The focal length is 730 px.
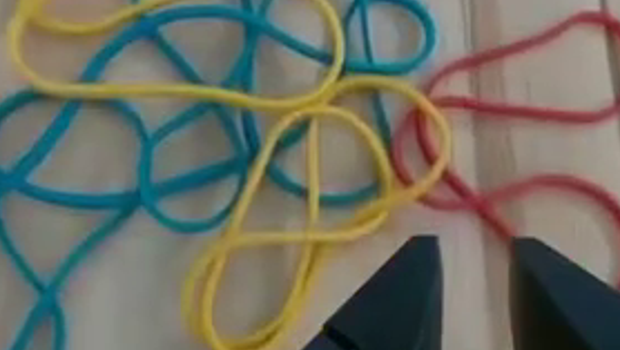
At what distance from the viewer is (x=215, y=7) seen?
17.6 cm

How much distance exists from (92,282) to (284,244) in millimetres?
40

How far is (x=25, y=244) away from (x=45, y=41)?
0.046 meters

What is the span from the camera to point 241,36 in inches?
7.10

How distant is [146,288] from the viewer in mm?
160

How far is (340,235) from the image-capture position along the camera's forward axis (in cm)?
16.6

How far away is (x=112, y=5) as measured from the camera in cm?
17.9

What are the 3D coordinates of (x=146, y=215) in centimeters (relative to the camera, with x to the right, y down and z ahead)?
(-3.4, 0.8, 16.5)

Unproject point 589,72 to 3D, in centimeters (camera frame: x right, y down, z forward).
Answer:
(7.8, -2.9, 19.4)

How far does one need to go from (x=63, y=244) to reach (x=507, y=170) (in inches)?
4.07

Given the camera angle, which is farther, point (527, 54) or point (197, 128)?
point (527, 54)

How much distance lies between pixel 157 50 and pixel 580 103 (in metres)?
0.110

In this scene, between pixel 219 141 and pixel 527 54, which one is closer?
pixel 219 141

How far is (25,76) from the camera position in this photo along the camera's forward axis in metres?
0.167

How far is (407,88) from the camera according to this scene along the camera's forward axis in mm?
177

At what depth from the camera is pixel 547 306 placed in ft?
0.279

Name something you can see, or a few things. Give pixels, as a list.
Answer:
- scattered coloured elastic rubber bands (195, 92)

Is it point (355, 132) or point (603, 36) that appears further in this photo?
point (603, 36)
